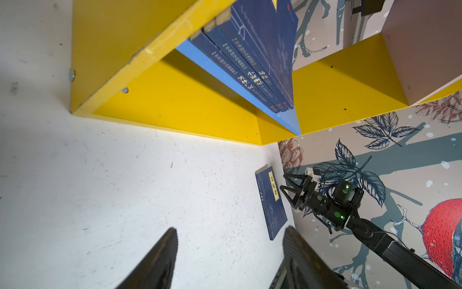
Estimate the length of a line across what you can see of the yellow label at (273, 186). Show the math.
Real span ≈ 9.5 cm
Endpoints: (270, 171), (277, 199)
Span in the image = √((277 − 270)² + (199 − 171)²) = 29 px
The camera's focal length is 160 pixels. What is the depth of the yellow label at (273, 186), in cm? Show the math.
Distance from the camera = focal length × real span ÷ span in the image = 160 × 9.5 ÷ 29 = 52.4 cm
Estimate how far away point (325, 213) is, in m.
0.51
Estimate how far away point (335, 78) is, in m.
0.48
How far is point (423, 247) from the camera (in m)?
0.57
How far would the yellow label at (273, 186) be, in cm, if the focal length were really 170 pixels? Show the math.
Distance from the camera = focal length × real span ÷ span in the image = 170 × 9.5 ÷ 29 = 55.7 cm
